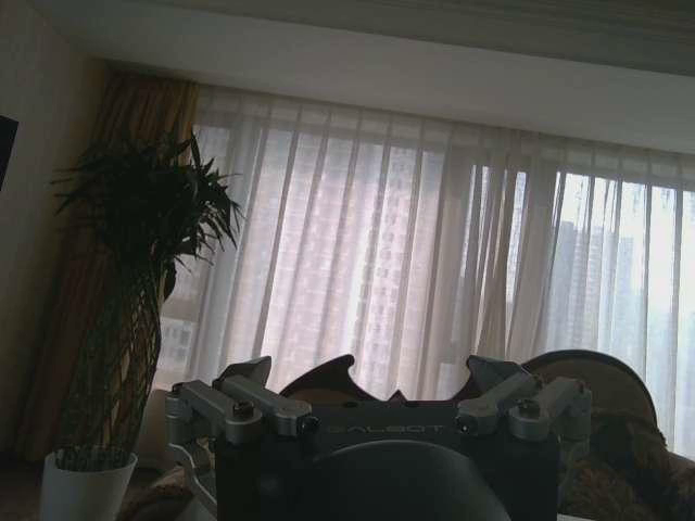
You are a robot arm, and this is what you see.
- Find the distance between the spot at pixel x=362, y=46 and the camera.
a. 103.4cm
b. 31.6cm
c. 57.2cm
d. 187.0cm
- d.
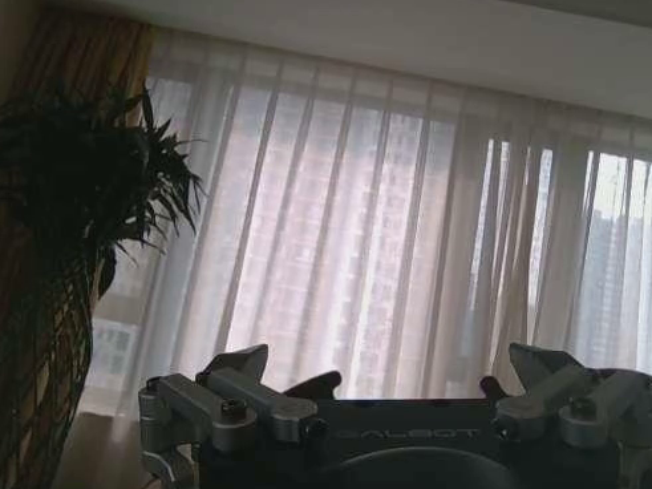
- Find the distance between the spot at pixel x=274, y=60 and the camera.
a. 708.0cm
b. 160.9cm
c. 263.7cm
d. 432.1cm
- c.
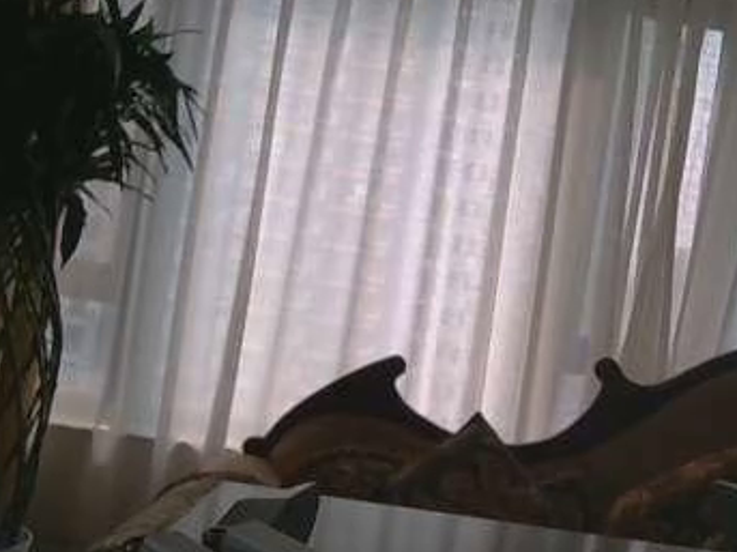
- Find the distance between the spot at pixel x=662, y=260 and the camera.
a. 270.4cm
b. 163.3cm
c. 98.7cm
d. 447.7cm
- a.
